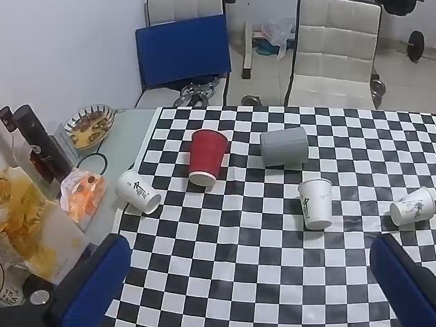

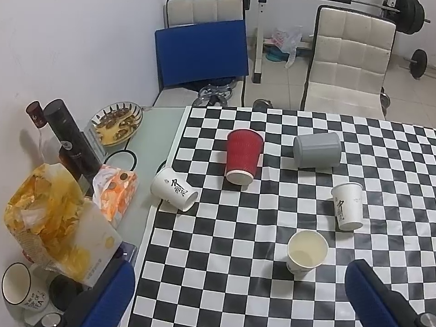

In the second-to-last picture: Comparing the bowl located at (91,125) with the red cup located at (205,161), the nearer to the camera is the red cup.
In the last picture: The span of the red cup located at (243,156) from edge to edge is 8 cm.
